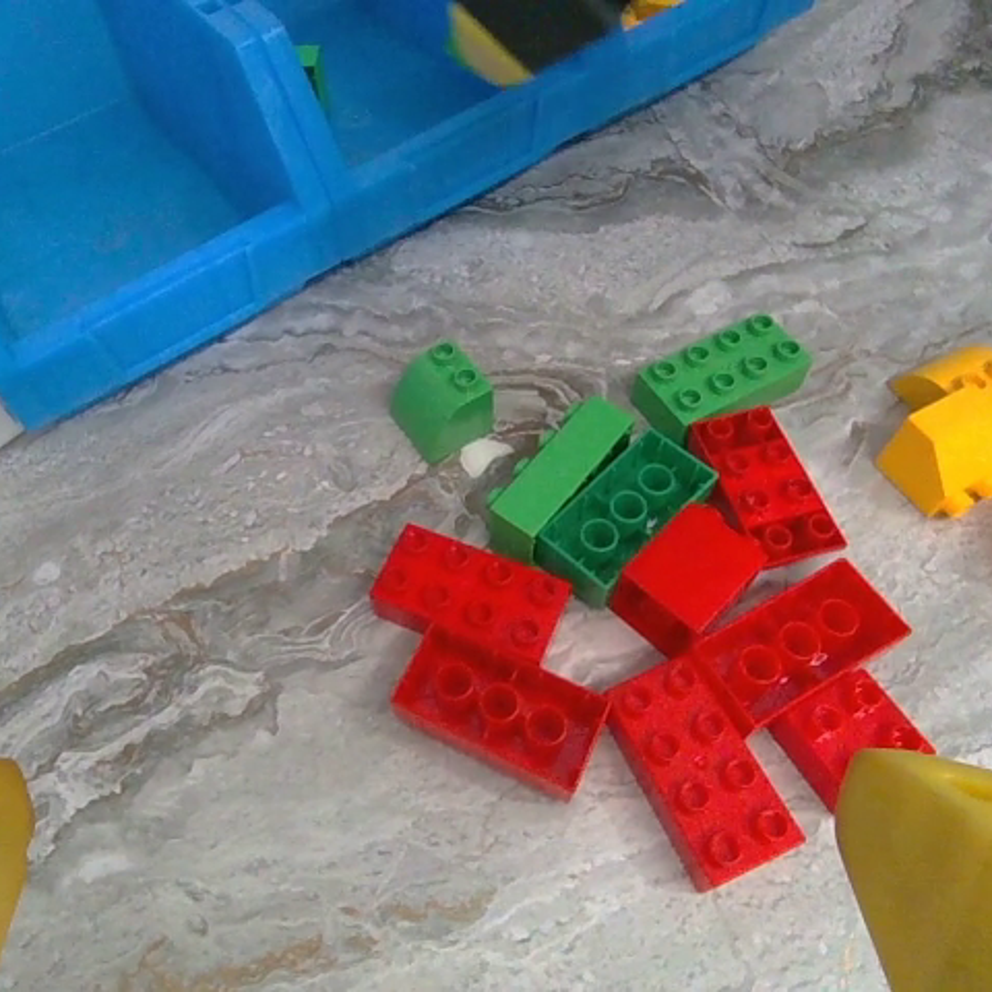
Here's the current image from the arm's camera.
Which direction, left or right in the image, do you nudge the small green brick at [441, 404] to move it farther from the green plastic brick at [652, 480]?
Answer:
left
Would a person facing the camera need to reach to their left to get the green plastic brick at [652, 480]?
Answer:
yes
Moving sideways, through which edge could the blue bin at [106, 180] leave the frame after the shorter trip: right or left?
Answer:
left
